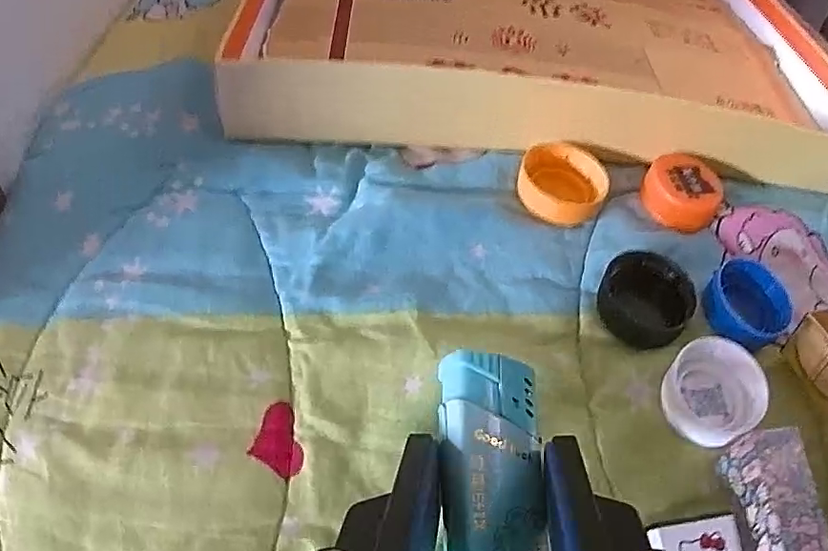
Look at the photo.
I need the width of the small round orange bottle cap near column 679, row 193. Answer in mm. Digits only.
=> 30
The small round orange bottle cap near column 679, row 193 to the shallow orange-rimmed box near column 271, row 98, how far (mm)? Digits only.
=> 145
